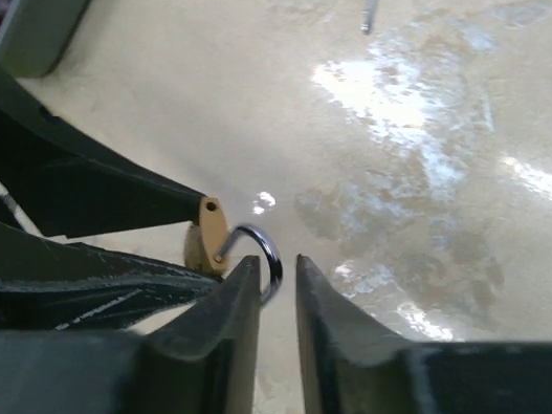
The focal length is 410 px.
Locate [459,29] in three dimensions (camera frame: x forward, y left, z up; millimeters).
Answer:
(223, -100, 96)

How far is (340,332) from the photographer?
0.078m

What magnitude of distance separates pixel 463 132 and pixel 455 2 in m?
0.072

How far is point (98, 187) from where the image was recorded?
0.168 meters

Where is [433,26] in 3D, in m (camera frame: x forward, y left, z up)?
(0.230, -0.088, 0.101)

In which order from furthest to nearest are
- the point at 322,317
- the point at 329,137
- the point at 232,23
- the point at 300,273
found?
the point at 232,23
the point at 329,137
the point at 300,273
the point at 322,317

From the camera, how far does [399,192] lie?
0.774 ft

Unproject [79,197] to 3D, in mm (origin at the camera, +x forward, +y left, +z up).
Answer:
(170, 81, 4)

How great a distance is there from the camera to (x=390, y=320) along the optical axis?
23.6cm

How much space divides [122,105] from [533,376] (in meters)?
0.366

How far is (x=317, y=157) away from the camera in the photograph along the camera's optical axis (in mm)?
261

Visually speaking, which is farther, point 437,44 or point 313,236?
point 313,236

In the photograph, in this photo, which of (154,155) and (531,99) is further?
(154,155)

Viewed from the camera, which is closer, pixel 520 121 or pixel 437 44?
pixel 520 121

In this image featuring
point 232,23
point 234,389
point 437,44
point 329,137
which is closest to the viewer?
point 234,389

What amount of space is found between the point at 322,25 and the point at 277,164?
0.302ft

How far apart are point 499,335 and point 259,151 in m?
0.180

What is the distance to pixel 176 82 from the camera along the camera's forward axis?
0.321 m

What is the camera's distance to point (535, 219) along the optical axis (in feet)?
0.665

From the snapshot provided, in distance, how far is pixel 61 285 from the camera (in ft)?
0.402

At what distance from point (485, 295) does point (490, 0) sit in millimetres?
155

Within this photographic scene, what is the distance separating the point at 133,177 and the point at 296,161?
124 mm

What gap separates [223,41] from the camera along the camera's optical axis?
30.0 cm
